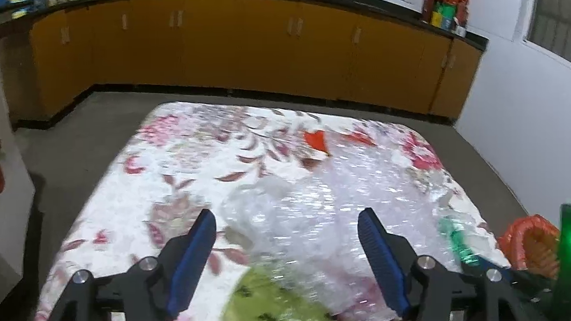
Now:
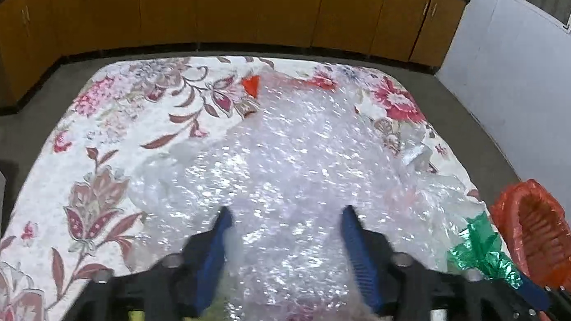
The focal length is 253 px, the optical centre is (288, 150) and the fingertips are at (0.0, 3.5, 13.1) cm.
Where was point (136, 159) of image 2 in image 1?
[214, 189]
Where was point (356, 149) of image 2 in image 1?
[396, 190]
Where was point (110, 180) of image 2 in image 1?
[190, 203]
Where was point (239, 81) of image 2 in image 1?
[294, 132]
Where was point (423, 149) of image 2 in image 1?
[447, 191]
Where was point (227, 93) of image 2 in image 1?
[284, 142]
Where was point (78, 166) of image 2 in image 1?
[155, 188]
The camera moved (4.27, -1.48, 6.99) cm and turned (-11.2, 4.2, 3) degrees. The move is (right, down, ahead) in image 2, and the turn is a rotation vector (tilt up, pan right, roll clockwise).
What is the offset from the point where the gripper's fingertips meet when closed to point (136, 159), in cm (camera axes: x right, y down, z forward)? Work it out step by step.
In image 1: (214, 189)
Lens distortion: too large to triangulate
Depth ≈ 22.4 cm
Right of the camera ≈ -15.4 cm
Down from the camera ≈ 0.9 cm
From the fingertips = (right, down, depth) - fingertips = (-15.4, 0.9, 22.4) - (0.0, 3.5, 13.1) = (-15.4, -2.6, 9.3) cm
If I closed now, would that point be between the fingertips? no
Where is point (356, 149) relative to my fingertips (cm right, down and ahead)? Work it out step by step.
In image 1: (396, 190)
Lens distortion: too large to triangulate
Depth ≈ 15.9 cm
Right of the camera = (x - centre x) · depth / focal length = (356 - 288) · 15.9 / 253 = 4.3 cm
Down from the camera = (y - centre y) · depth / focal length = (149 - 150) · 15.9 / 253 = -0.1 cm
From the fingertips = (right, down, depth) - fingertips = (4.3, -0.1, 15.9) - (0.0, 3.5, 13.1) = (4.3, -3.6, 2.8) cm
If I closed now, would that point be between the fingertips? no
